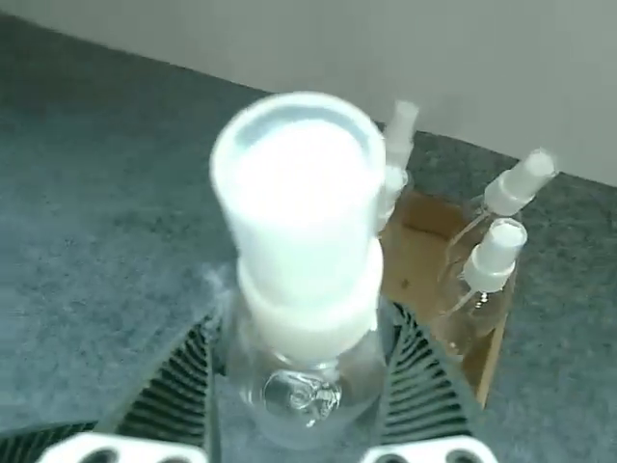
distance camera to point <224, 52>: 47.2 centimetres.
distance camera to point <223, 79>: 50.1 centimetres.
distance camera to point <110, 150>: 44.0 centimetres.
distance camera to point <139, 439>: 7.5 centimetres.
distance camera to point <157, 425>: 8.0 centimetres.
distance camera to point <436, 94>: 40.7 centimetres.
